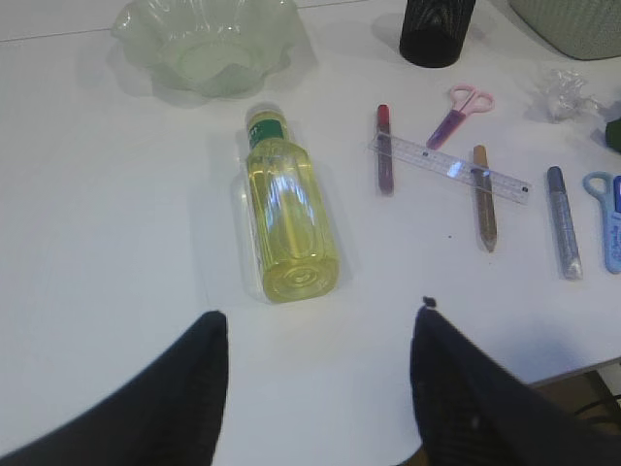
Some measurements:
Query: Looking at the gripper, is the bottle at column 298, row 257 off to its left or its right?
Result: left
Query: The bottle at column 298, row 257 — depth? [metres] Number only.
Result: 0.360
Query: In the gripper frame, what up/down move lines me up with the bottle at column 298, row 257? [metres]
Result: down: 0.085
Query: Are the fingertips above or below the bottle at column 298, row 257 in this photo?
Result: below
